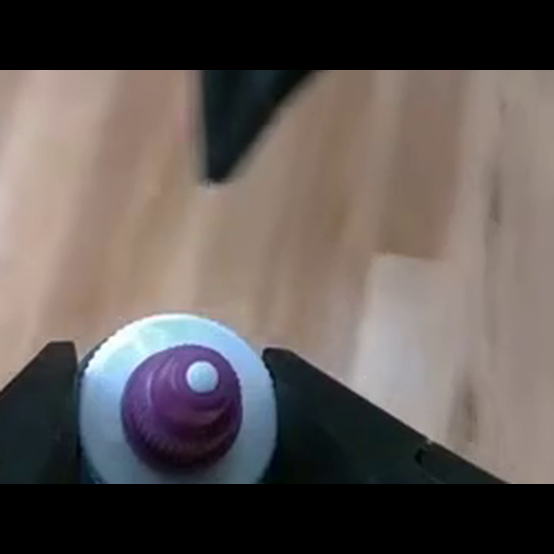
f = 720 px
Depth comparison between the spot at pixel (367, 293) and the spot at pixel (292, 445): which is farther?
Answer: The spot at pixel (367, 293) is deeper.
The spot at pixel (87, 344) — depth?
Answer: Around 0.369 metres.
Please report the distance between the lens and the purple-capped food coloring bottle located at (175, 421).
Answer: About 0.084 metres from the camera.
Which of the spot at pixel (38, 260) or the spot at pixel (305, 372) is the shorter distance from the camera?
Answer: The spot at pixel (305, 372), I think.
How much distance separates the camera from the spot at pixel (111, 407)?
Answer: Roughly 0.089 metres.
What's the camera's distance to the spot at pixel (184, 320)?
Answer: About 0.098 metres from the camera.
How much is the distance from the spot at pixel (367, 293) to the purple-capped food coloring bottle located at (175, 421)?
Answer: roughly 0.294 metres
